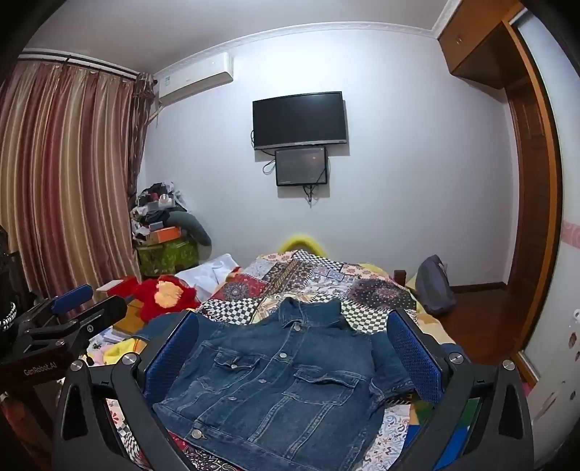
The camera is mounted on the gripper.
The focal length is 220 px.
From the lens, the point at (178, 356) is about 8.2 centimeters away.
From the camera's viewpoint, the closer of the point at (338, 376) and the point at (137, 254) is the point at (338, 376).
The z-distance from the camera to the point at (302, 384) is 39.6 centimeters.
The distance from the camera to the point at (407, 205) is 162.6 centimeters.
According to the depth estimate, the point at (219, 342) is 57.4 centimeters from the camera.
